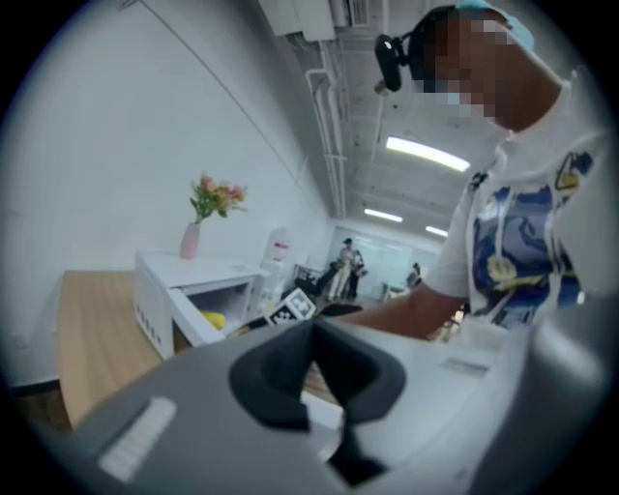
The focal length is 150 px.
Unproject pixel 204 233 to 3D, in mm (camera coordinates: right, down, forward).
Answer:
(-842, -112, 1003)

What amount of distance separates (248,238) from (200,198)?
1228mm

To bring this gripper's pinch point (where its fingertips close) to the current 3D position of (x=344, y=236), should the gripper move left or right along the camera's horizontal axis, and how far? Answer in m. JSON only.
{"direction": "right", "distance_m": 1.297}

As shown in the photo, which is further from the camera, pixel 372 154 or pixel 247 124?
pixel 372 154

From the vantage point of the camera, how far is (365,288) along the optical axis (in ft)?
16.798

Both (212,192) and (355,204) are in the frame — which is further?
(355,204)

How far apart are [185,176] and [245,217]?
2.392ft

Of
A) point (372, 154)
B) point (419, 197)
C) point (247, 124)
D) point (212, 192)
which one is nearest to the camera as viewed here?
point (212, 192)

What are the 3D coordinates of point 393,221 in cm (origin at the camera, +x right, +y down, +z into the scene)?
(315.1, -98.7, 511.0)

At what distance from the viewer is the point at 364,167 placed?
3.641m

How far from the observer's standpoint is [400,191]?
4.078 metres

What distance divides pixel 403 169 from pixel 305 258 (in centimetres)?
334.0

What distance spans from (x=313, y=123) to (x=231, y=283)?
295.4 centimetres

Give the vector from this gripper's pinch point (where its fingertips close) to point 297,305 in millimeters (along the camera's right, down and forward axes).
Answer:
(-37, 70, 189)

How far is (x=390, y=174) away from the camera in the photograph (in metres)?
3.494

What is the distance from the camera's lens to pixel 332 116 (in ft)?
4.659

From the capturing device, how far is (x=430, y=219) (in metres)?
4.700

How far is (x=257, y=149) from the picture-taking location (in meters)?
1.270

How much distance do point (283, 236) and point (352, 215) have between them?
421.1 centimetres

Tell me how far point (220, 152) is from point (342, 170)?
2200 millimetres

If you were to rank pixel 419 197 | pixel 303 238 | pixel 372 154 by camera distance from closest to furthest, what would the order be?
pixel 372 154 < pixel 303 238 < pixel 419 197

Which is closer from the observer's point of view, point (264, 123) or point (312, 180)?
point (264, 123)

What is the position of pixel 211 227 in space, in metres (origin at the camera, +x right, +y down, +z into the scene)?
(-0.817, -0.164, 1.056)

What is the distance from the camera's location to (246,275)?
487 mm

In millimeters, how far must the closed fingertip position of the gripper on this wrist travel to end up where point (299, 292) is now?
234

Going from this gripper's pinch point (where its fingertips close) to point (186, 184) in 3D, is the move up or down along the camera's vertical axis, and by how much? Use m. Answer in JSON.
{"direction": "up", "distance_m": 0.476}

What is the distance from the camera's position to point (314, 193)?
10.668 ft
